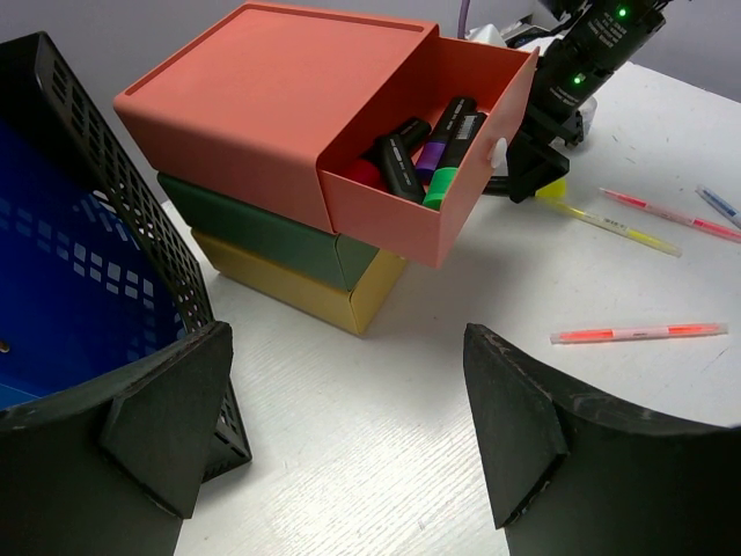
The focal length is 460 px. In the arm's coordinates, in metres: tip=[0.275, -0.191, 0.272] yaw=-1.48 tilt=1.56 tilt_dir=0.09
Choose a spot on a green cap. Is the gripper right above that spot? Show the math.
Green cap: at (435, 184)
Going straight down, the gripper lands at: (395, 514)
Error right in the picture ≈ 0.047 m
Error up in the picture ≈ 0.171 m
Picture right, in the arm's axes = (cos(yaw), sin(yaw)) = (cos(-1.48), sin(-1.48)) = (0.091, -0.996)
Picture up, in the arm's axes = (-sin(yaw), cos(yaw)) = (0.996, 0.091)
Move = error right × picture right + error up × picture up = 0.047 × (0.091, -0.996) + 0.171 × (0.996, 0.091) = (0.175, -0.031) m
Target = tip + move = (0.275, -0.191) + (0.175, -0.031) = (0.450, -0.222) m
Length of the move = √(0.175² + (-0.031)²) = 0.178 m
Lined up (within 0.02 m)? 0.178 ≥ 0.02, so no
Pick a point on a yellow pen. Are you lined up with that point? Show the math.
Yellow pen: at (603, 222)
Going straight down, the gripper lands at: (395, 514)
Error right in the picture ≈ 0.241 m
Error up in the picture ≈ 0.280 m
Picture right, in the arm's axes = (cos(yaw), sin(yaw)) = (cos(-1.48), sin(-1.48)) = (0.091, -0.996)
Picture up, in the arm's axes = (-sin(yaw), cos(yaw)) = (0.996, 0.091)
Move = error right × picture right + error up × picture up = 0.241 × (0.091, -0.996) + 0.280 × (0.996, 0.091) = (0.301, -0.215) m
Target = tip + move = (0.275, -0.191) + (0.301, -0.215) = (0.576, -0.406) m
Length of the move = √(0.301² + (-0.215)²) = 0.370 m
Lined up (within 0.02 m)? 0.370 ≥ 0.02, so no
